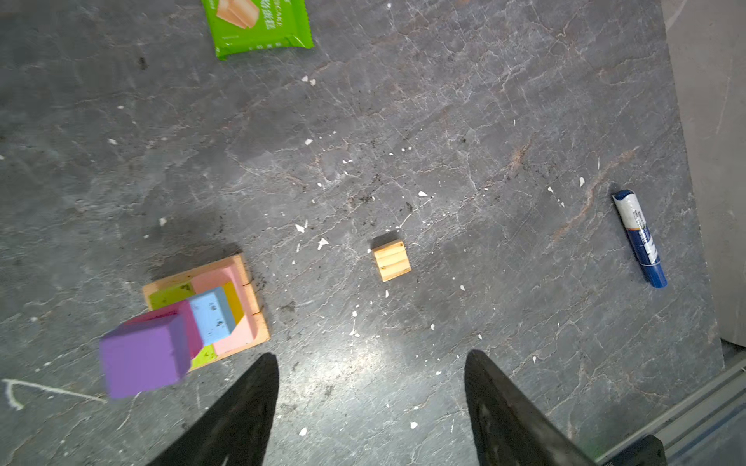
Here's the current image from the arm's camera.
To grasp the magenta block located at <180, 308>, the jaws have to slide left.
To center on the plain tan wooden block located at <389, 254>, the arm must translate right.
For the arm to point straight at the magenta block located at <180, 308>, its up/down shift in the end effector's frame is 0.8 inches down.
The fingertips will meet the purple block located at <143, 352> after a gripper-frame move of 4.4 inches to the left, 1.0 inches down and 1.1 inches forward.
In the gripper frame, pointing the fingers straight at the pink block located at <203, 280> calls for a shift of 5.0 inches to the left and 1.6 inches down.
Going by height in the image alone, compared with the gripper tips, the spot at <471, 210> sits higher.
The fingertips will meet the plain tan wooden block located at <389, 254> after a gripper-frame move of 0.7 inches to the right, 2.0 inches down and 5.8 inches forward.
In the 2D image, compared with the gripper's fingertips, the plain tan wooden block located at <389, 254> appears higher.
